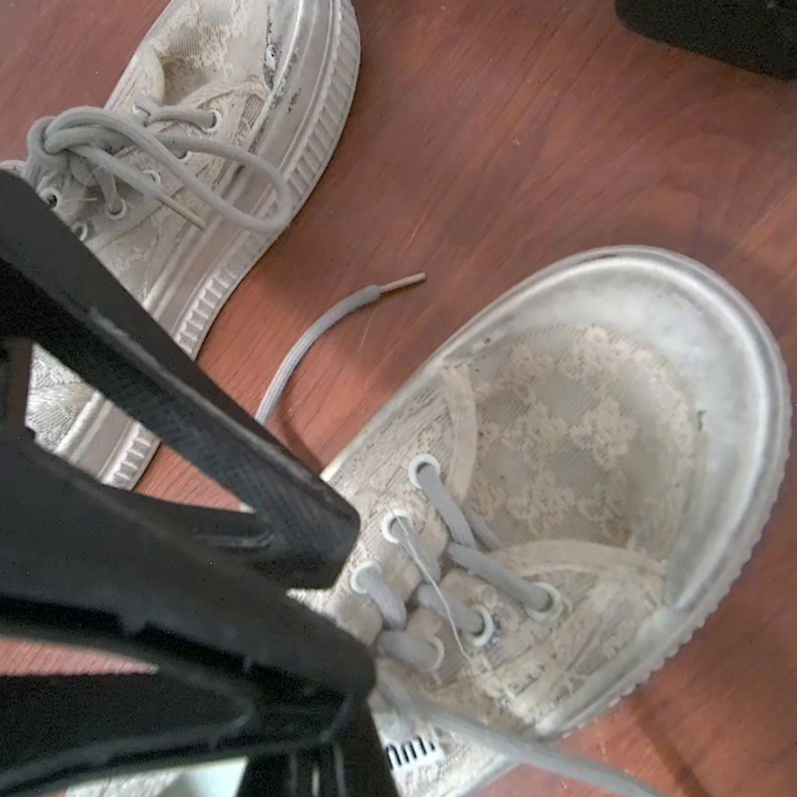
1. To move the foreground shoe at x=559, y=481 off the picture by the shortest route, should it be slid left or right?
right
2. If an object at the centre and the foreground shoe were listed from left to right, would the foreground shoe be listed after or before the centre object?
after
